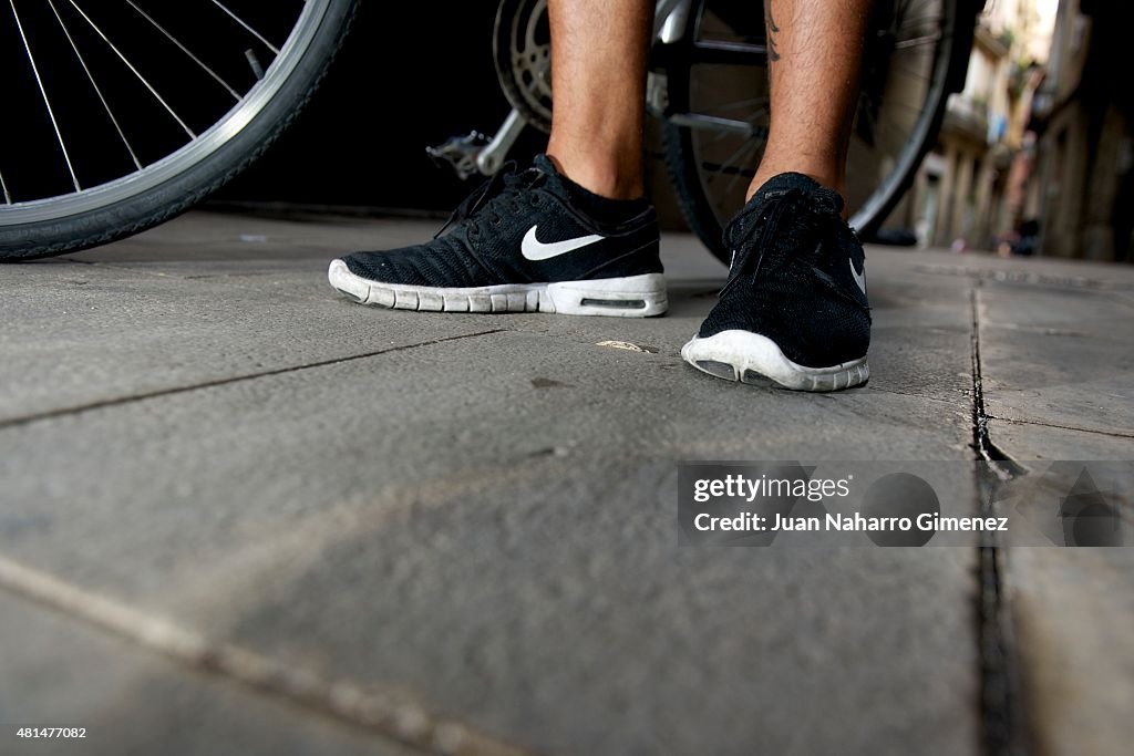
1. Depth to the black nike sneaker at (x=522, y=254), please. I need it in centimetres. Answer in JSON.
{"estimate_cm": 87.9}
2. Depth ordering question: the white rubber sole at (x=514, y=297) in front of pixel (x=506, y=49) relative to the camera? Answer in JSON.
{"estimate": true}
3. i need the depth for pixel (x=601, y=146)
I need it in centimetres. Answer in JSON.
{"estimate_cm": 86.7}
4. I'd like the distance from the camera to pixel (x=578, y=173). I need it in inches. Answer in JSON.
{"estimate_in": 34.6}
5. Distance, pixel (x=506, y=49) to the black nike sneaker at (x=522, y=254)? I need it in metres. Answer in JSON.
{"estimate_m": 0.366}
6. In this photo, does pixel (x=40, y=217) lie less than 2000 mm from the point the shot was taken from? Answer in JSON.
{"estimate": true}
